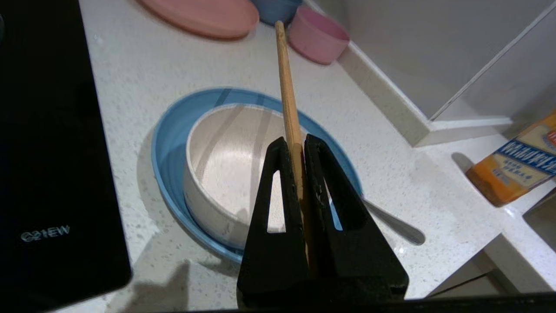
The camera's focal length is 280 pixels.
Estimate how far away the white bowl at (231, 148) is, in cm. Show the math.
Actual span ≈ 10.4 cm
Opposite edges: (202, 228), (248, 105)
Span in the image = √((248 - 202)² + (228 - 105)²) = 131 px
Depth = focal length × actual span / span in the image = 280 × 10.4 / 131 = 22.2 cm
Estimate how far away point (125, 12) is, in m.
0.36
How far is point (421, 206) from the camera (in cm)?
37.4
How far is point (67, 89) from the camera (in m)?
0.24
